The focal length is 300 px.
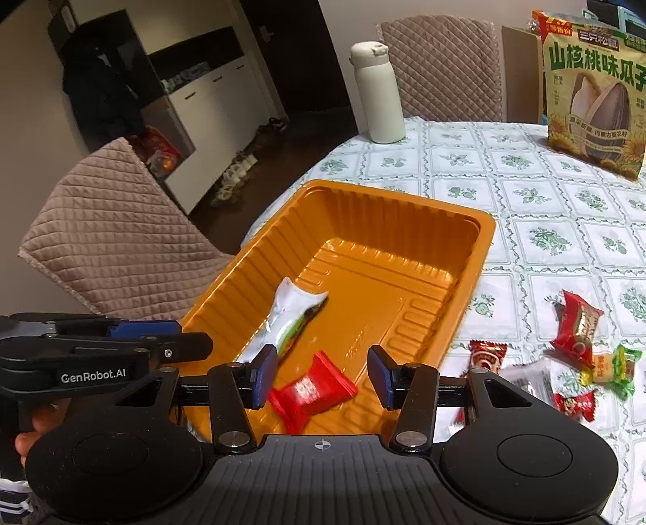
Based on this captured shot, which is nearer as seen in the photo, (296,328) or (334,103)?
(296,328)

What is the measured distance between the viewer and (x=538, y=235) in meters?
0.279

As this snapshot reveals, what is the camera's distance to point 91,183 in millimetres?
577

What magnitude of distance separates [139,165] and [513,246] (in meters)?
0.873

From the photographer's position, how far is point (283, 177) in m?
2.073

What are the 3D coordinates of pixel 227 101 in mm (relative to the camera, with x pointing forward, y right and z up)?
(2127, -802, 1499)

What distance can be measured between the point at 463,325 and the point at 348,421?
0.129 meters

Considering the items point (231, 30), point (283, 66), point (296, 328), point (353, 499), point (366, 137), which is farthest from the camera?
point (283, 66)

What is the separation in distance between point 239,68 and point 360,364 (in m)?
2.899

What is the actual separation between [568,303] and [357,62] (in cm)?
44.7

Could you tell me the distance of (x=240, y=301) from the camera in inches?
11.49

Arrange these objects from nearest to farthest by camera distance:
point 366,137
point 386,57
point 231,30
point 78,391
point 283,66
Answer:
point 78,391 → point 386,57 → point 366,137 → point 231,30 → point 283,66

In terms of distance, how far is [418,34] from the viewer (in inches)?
29.60

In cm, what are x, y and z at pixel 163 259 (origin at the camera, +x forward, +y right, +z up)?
(79.2, -46.3, 5.9)

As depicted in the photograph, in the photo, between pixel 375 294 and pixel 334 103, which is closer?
pixel 375 294

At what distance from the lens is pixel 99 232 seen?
2.004ft

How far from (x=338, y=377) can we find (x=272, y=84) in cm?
316.7

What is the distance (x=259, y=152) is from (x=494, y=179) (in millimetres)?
2462

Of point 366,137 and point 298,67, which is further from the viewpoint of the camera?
point 298,67

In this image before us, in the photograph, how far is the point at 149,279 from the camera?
2.480 feet

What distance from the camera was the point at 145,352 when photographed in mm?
139

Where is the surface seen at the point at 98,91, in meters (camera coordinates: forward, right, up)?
(1.212, -1.408, 1.184)

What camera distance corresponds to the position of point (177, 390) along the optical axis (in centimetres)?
7.7
